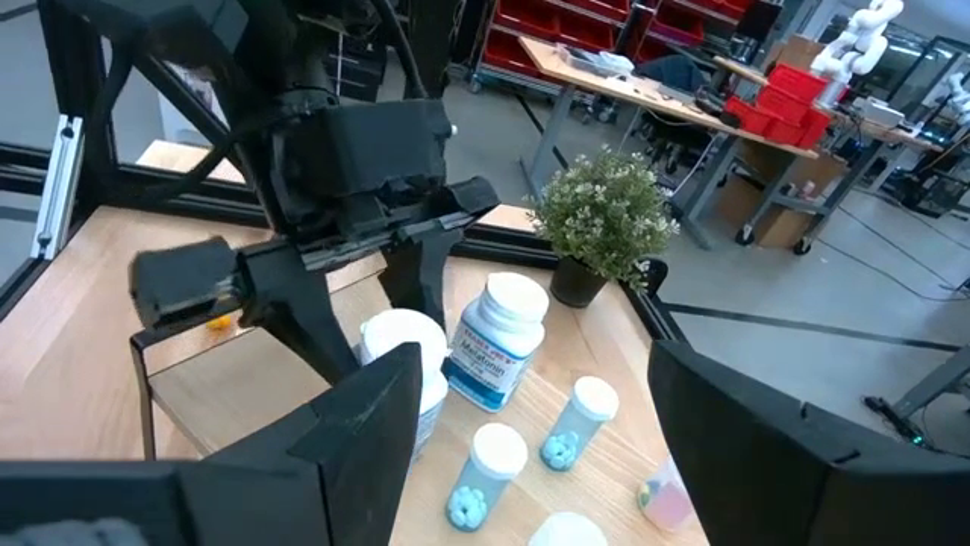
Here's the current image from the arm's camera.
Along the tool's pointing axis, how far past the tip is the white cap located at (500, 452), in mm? 83 mm
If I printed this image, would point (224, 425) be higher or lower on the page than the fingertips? lower
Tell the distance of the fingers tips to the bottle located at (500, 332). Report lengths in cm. 17.9 cm
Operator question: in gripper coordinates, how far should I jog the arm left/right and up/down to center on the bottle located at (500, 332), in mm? left: 3 mm, down: 77 mm
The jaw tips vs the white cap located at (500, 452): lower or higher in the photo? higher
